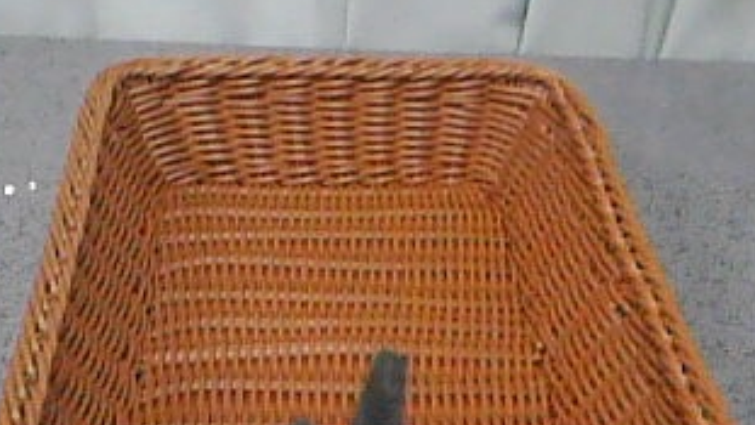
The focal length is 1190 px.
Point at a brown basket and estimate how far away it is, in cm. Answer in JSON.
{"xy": [275, 217], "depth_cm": 58.3}
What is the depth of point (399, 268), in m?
0.55
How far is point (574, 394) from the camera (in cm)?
47.2
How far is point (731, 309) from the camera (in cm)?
56.6
